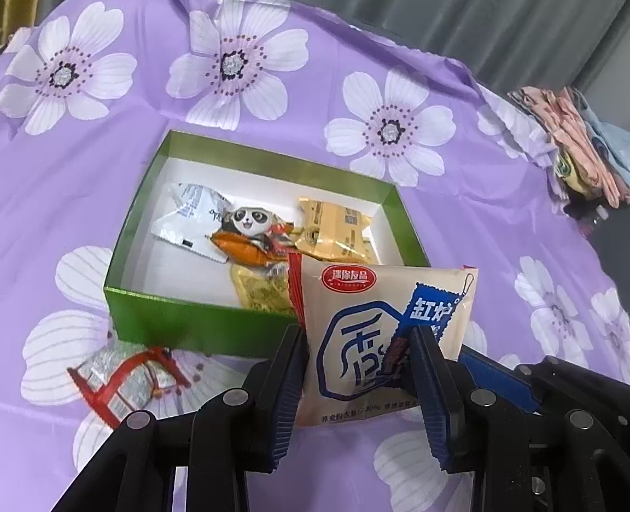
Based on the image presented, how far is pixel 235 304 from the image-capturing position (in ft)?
0.94

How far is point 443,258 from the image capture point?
43.5 centimetres

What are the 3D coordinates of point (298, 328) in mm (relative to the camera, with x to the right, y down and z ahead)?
(-6, 23, 108)

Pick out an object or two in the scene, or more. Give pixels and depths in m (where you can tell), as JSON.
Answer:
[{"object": "purple flowered bench cloth", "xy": [9, 213]}, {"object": "green cardboard box", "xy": [189, 322], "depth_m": 0.212}]

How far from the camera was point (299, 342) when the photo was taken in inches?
4.06

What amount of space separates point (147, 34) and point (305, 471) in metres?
0.58

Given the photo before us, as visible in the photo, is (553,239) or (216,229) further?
(553,239)

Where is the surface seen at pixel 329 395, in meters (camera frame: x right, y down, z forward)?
(0.004, 0.048, 0.110)

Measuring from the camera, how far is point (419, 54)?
467 mm

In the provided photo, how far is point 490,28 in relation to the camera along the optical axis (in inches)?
32.59

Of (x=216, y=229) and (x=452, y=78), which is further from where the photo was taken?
(x=452, y=78)

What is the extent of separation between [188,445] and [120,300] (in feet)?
0.50

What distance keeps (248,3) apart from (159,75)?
0.17 metres

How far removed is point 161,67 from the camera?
0.42 meters

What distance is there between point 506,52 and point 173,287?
1.28m

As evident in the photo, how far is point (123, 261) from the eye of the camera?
0.725 feet

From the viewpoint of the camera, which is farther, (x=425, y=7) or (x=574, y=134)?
(x=425, y=7)

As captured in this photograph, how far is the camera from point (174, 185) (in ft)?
1.03
